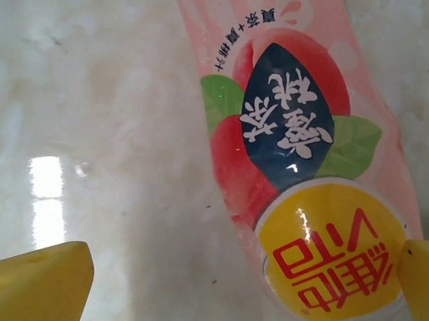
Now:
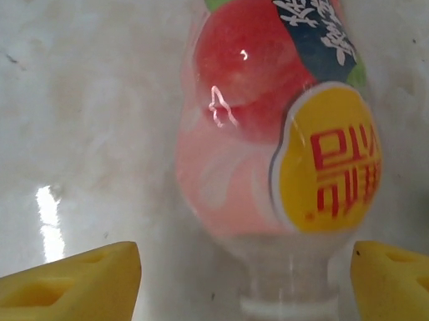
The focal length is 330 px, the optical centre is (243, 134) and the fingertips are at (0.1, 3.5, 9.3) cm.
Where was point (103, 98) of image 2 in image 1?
[135, 88]
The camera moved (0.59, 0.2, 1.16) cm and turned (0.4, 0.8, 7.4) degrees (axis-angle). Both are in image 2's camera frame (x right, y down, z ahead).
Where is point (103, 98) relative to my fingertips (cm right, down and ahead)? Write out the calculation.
Match in image 1: (135, 88)
Lens distortion: small
Corrected for the turn = (135, 88) rotated by (-0.4, -0.8, -7.4) degrees = (125, 105)
Disparity in x = 125 - 103 = 22 px
Pixels from centre = 125 - 243 = -118 px
Depth = (focal length × move right - pixels from centre × move ahead) / disparity = (330 × 0.59 - (-118) × 1.16) / 22 = (194.7 - (-136.88)) / 22 = 331.58 / 22 = 15.1 cm
Right of the camera = (x - centre x) × depth / focal length = (103 - 243) × 15.1 / 330 = -6.4 cm
Down from the camera = (y - centre y) × depth / focal length = (98 - 134) × 15.1 / 330 = -1.6 cm
From the fingertips = (right, down, depth) - fingertips = (-6.4, -1.6, 15.1) - (0.1, 3.5, 9.3) = (-6.5, -5.1, 5.8) cm
Between the fingers? no
